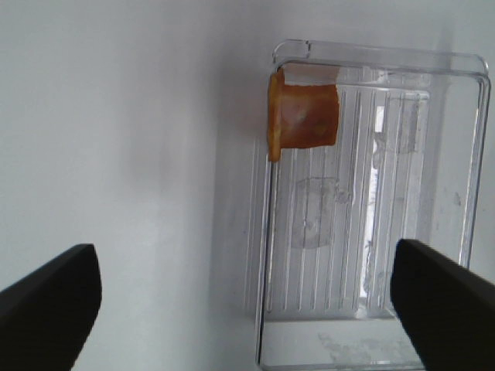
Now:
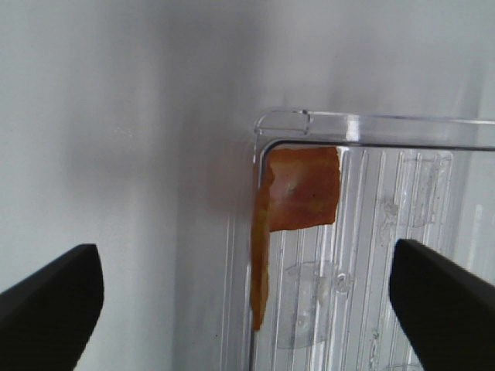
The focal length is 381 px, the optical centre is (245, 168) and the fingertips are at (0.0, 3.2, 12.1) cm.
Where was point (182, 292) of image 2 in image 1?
[219, 195]
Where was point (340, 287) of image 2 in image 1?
[341, 200]
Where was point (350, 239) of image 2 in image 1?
[348, 162]
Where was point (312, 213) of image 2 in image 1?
[317, 136]
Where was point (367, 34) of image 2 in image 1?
out of view
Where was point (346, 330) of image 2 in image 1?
[346, 237]
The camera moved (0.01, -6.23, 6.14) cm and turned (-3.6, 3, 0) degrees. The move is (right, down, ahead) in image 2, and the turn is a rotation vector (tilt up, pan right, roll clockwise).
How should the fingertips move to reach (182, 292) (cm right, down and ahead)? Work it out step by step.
In image 1: (219, 195)
Lens distortion: small
Without the rotation = (219, 195) rotated by (3.6, -3, 0) degrees = (199, 171)
Disparity in y = 171 − 292 = -121 px
Pixels from centre = 171 − 168 = 3 px
Depth = (focal length × move down − pixels from centre × move ahead) ÷ disparity = (381 × (-6.23) − 3 × 6.14) ÷ (-121) = (-2373.63 − 18.42) ÷ (-121) = -2392.05 ÷ (-121) = 19.8 cm
Right of the camera = (x − centre x) × depth ÷ focal length = (182 − 245) × 19.8 ÷ 381 = -3.3 cm
Down from the camera = (y − centre y) × depth ÷ focal length = (292 − 168) × 19.8 ÷ 381 = 6.4 cm
From the fingertips = (right, down, depth) − fingertips = (-3.3, 6.4, 19.8) − (0.0, 3.2, 12.1) = (-3.3, 3.2, 7.7) cm
Between the fingers? no
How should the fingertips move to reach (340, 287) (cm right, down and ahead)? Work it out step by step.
In image 1: (341, 200)
Lens distortion: small
Without the rotation = (341, 200) rotated by (3.6, -3, 0) degrees = (320, 176)
Disparity in y = 176 − 287 = -111 px
Pixels from centre = 176 − 168 = 8 px
Depth = (focal length × move down − pixels from centre × move ahead) ÷ disparity = (381 × (-6.23) − 8 × 6.14) ÷ (-111) = (-2373.63 − 49.12) ÷ (-111) = -2422.75 ÷ (-111) = 21.8 cm
Right of the camera = (x − centre x) × depth ÷ focal length = (340 − 245) × 21.8 ÷ 381 = 5.4 cm
Down from the camera = (y − centre y) × depth ÷ focal length = (287 − 168) × 21.8 ÷ 381 = 6.8 cm
From the fingertips = (right, down, depth) − fingertips = (5.4, 6.8, 21.8) − (0.0, 3.2, 12.1) = (5.4, 3.6, 9.7) cm
Between the fingers? no
